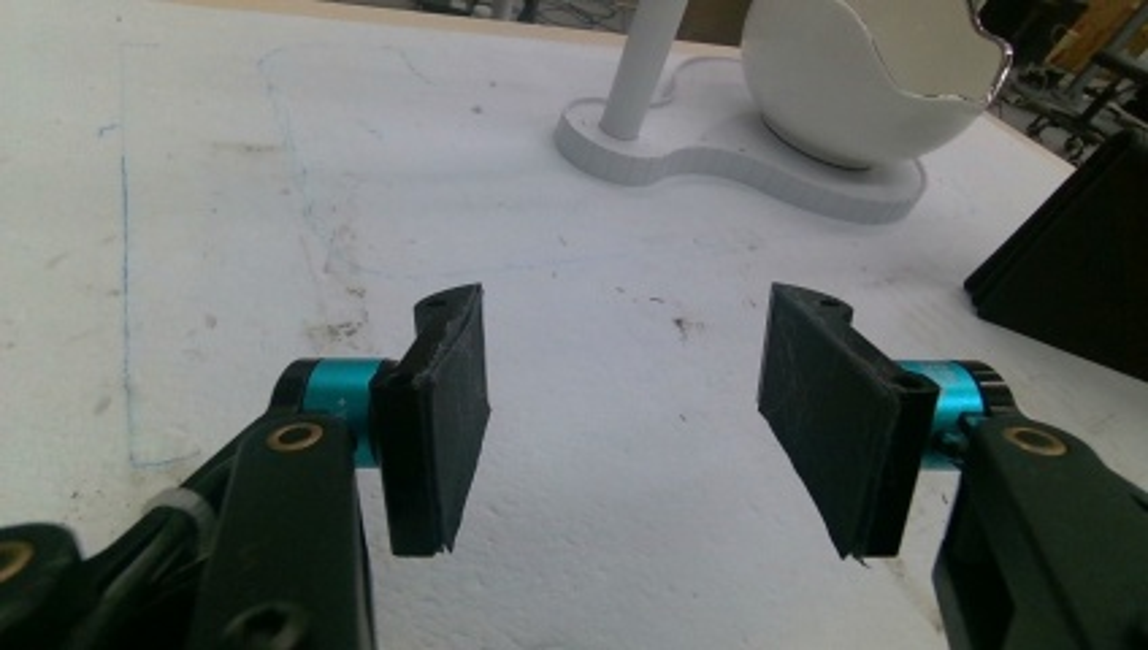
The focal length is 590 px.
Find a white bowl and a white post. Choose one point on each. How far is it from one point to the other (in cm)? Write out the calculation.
White bowl: pixel (875, 74), depth ≈ 27.3 cm
White post: pixel (615, 125), depth ≈ 28.1 cm
Offset across the image ≈ 12.3 cm
Depth offset = 28.1 - 27.3 = 0.8 cm
Distance = √(offset across the image² + depth offset²) = √(12.3² + 0.8²) = 12.3 cm
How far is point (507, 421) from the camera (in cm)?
17.2
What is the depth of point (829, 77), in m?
0.286
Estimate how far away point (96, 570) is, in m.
0.054
